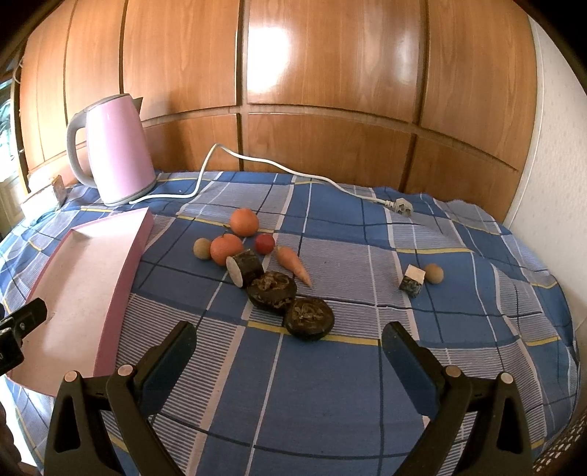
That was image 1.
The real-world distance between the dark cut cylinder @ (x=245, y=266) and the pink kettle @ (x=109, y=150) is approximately 0.398 meters.
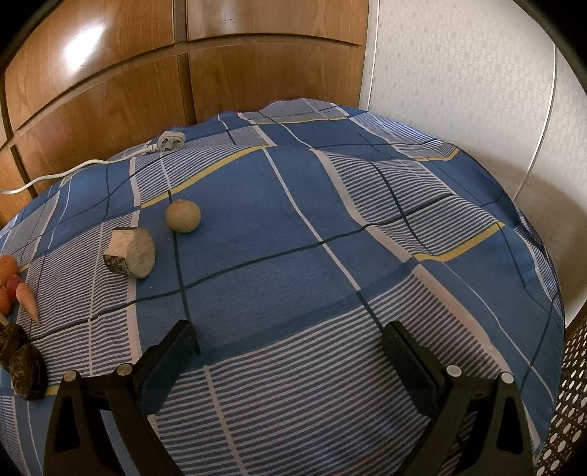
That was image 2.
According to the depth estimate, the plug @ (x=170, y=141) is 0.239 meters from the camera.
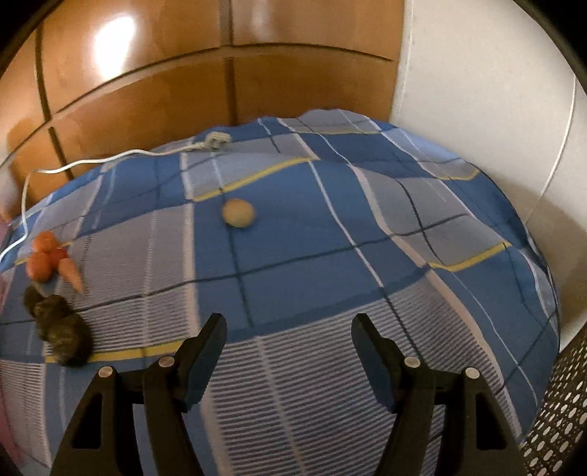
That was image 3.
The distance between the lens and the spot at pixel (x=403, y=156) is 0.307 meters.
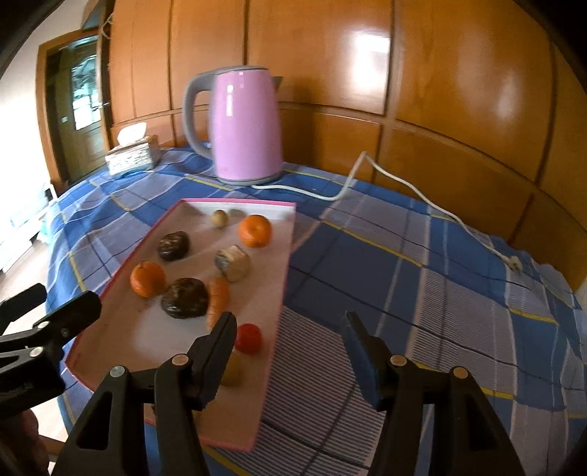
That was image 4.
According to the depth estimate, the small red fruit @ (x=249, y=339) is 0.167 meters from the camera.
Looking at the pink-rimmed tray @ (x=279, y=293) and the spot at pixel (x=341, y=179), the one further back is the spot at pixel (x=341, y=179).
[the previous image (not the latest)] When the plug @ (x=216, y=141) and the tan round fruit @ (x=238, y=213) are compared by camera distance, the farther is the plug.
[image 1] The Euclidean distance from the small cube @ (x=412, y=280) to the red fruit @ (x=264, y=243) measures 0.181 meters.
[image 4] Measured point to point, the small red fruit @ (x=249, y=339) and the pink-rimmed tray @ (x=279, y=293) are 0.058 meters apart.
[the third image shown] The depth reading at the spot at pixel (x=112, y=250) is 0.177 meters.
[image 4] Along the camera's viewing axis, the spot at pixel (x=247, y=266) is 0.240 meters out.
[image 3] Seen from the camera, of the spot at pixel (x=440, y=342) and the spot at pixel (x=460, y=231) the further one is the spot at pixel (x=460, y=231).
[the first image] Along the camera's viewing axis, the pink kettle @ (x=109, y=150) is 0.311 meters out.
